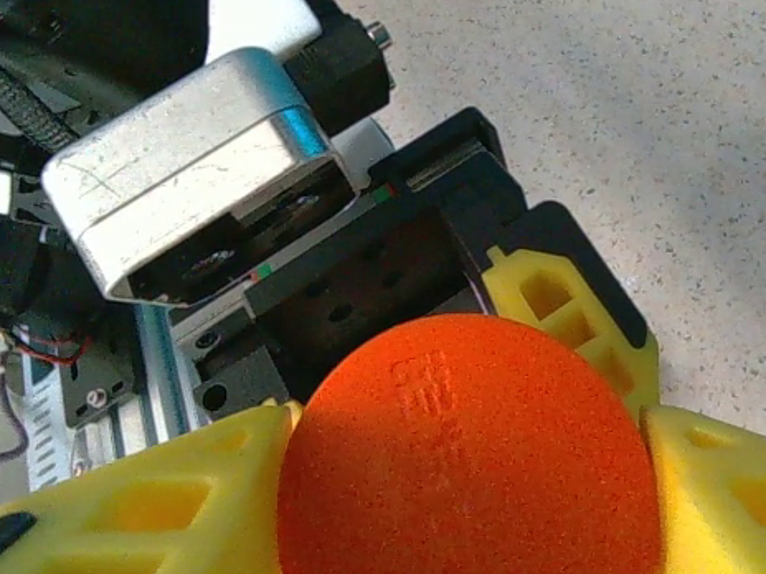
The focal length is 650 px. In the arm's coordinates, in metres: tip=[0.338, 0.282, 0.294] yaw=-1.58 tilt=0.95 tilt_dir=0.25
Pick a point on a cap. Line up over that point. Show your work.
Cap: at (464, 461)
Going straight down, the gripper lands at: (467, 442)
Error right in the image ~ 0.004 m
Error up in the image ~ -0.003 m
Image right, in the arm's axes = (cos(yaw), sin(yaw)) = (cos(-1.58), sin(-1.58)) = (-0.009, -1.000)
Image up, in the arm's axes = (-sin(yaw), cos(yaw)) = (1.000, -0.009)
Move = error right * image right + error up * image up = 0.004 * (-0.009, -1.000) + (-0.003) * (1.000, -0.009) = (-0.003, -0.004) m
Target = tip + move = (0.338, 0.282) + (-0.003, -0.004) = (0.335, 0.278) m
Distance to move = sqrt((-0.003)**2 + (-0.004)**2) = 0.005 m
Lined up to begin with (within 0.02 m)? 0.005 < 0.02, so yes
